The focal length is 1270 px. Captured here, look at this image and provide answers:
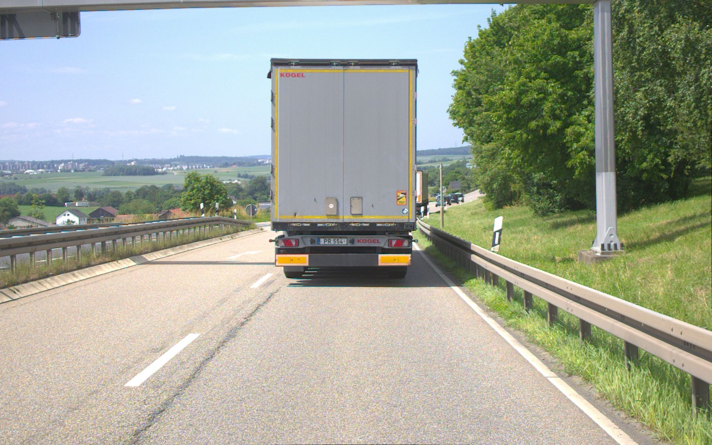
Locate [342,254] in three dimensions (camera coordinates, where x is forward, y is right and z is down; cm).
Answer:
(2243, -20, 64)

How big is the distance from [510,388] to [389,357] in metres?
2.16

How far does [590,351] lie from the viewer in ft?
38.7

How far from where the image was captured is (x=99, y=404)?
9.64 m

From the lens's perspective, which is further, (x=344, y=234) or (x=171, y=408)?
(x=344, y=234)

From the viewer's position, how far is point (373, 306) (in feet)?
60.7

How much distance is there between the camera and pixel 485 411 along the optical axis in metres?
9.34

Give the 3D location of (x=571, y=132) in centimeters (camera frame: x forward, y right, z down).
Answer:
(4525, 775, -302)

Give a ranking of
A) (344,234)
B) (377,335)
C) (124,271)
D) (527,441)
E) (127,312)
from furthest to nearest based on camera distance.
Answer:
(124,271), (344,234), (127,312), (377,335), (527,441)

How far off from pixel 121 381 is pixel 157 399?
1164 millimetres

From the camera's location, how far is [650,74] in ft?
102

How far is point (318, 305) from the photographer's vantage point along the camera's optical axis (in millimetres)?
18731

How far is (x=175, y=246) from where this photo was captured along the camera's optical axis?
119ft

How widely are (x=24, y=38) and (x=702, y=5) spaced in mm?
16544

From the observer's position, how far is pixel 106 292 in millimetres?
21304

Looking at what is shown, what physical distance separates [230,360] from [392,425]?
12.6ft

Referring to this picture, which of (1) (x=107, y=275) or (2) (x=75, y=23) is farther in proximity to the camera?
(2) (x=75, y=23)

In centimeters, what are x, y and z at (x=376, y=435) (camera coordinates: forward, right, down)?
(843, 15, 144)

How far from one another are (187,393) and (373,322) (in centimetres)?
611

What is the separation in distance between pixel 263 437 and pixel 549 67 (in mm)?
38641

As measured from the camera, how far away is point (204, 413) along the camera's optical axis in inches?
364

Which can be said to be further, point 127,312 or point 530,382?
point 127,312

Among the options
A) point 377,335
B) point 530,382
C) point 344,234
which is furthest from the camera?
point 344,234
